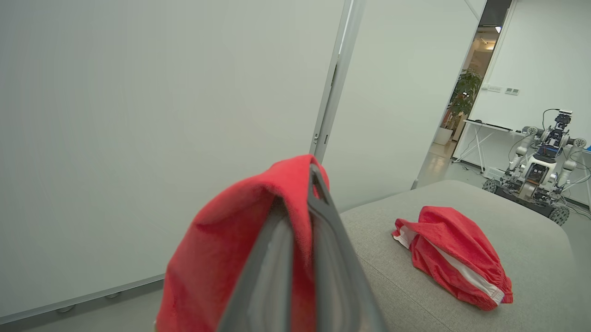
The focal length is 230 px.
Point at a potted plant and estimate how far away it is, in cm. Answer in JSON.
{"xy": [468, 83], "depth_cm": 371.1}
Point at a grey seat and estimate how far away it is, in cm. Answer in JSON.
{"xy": [528, 239], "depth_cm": 64.2}
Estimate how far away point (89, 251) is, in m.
0.475
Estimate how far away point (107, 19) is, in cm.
36.0
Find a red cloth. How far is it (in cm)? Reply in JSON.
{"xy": [454, 254], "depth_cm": 39.3}
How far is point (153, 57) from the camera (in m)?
0.422
